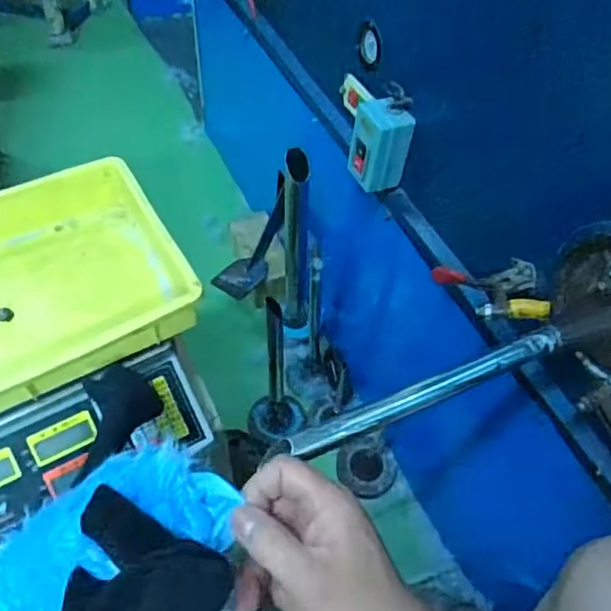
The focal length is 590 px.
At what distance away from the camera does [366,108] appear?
2.341 ft

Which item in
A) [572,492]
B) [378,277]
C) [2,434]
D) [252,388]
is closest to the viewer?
[2,434]

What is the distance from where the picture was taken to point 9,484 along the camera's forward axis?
0.570 meters

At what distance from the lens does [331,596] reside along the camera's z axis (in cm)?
31.5

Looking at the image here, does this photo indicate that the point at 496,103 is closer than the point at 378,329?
Yes

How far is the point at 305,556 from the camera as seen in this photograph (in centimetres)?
32.0

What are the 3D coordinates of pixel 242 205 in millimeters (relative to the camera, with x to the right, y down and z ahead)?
(-152, -242, 1433)

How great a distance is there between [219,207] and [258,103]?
264mm

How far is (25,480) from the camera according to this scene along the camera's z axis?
1.889ft

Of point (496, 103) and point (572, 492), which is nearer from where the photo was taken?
point (496, 103)

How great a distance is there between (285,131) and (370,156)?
0.685 meters

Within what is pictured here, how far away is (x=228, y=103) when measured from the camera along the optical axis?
4.887 ft

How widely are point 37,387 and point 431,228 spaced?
48.1cm

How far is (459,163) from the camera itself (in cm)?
68.6

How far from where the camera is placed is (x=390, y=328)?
42.88 inches

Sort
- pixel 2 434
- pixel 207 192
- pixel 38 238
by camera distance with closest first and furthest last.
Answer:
1. pixel 2 434
2. pixel 38 238
3. pixel 207 192

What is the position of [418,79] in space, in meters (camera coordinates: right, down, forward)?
(0.134, -0.268, 0.702)

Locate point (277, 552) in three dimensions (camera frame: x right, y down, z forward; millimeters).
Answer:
(-16, 135, 323)

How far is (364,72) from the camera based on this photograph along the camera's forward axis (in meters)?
0.777

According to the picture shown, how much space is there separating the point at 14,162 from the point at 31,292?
990mm

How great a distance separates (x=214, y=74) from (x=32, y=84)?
56.0 centimetres

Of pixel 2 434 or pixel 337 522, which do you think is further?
pixel 2 434

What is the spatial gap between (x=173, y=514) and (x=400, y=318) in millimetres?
784
